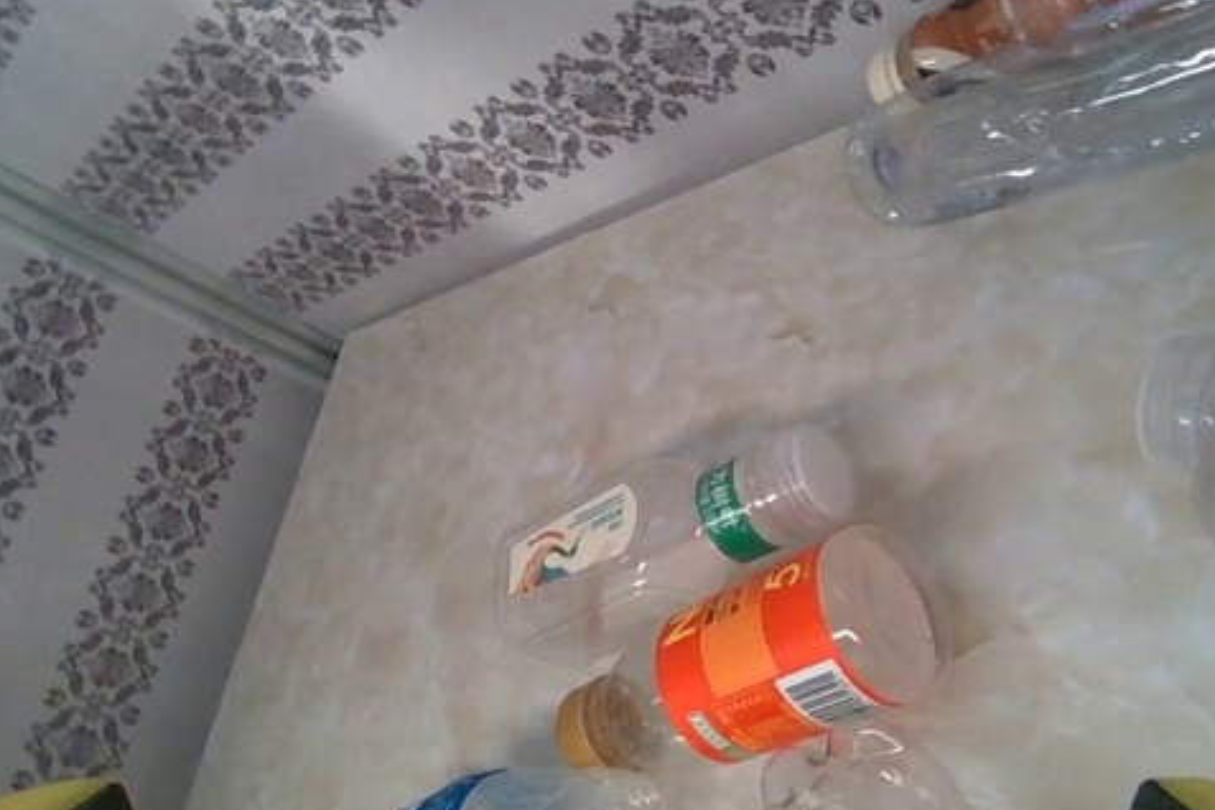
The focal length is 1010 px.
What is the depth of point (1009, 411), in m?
0.36
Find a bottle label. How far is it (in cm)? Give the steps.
Location: (757, 676)
Edges: (726, 589), (793, 740)
Span in pixels = √((793 − 726)² + (740 − 589)²) = 165 px
Real span ≈ 5.4 cm
Distance = focal length × real span ÷ span in pixels = 1010 × 5.4 ÷ 165 = 33.1 cm
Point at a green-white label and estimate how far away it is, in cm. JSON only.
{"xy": [722, 510], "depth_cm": 37.6}
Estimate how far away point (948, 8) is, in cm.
40.6
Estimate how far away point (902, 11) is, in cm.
43.8
